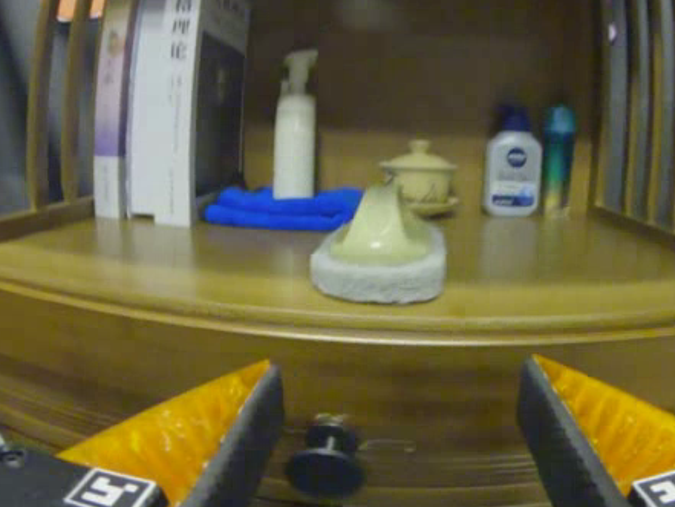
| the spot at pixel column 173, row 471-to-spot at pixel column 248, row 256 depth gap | 0.250 meters. |
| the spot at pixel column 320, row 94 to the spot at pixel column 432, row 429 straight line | 0.453 meters. |
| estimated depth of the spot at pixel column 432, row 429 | 0.246 meters. |
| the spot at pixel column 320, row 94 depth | 0.560 meters. |
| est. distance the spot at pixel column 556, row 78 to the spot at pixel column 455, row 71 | 0.126 meters. |
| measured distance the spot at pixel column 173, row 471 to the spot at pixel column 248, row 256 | 0.258 meters. |
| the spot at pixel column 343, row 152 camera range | 0.579 meters. |
